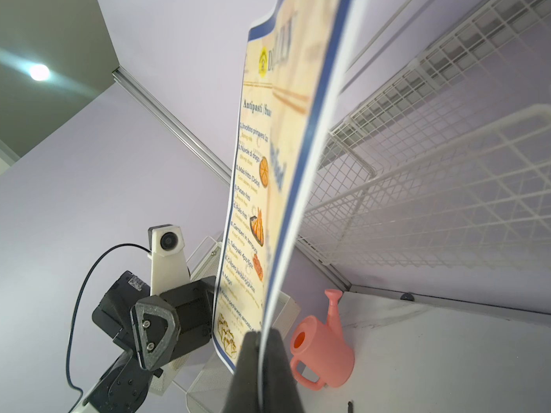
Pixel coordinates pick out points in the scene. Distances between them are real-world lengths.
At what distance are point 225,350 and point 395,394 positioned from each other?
1.533 feet

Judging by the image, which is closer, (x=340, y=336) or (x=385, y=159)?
(x=385, y=159)

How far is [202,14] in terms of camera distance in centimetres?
38.5

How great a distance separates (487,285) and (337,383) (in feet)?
1.186

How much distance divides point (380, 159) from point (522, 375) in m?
0.336

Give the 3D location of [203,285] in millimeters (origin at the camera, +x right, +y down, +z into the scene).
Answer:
(-90, 90, 325)

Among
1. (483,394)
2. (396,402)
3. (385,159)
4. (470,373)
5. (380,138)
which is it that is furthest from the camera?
(396,402)

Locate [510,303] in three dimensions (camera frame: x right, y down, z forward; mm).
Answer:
(382, 146, 462)

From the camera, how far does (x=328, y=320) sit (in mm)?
660

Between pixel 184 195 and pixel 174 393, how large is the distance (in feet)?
1.582

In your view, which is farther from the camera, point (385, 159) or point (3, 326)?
point (3, 326)

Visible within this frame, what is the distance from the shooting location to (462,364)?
45.6 cm

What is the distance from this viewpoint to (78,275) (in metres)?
0.646

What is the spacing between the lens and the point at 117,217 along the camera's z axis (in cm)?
69.5

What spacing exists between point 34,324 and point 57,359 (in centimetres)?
9.5

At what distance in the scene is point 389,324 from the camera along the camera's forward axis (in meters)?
0.623

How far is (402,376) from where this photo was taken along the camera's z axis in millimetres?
523

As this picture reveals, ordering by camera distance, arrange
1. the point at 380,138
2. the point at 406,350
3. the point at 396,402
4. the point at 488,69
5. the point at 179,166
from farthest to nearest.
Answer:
1. the point at 179,166
2. the point at 406,350
3. the point at 396,402
4. the point at 380,138
5. the point at 488,69

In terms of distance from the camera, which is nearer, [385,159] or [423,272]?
[385,159]

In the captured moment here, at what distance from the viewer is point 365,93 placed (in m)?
0.324

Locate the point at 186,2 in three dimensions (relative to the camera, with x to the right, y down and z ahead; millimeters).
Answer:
(-137, -294, 386)

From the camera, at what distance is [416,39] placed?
249 millimetres

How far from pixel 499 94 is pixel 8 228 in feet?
3.083
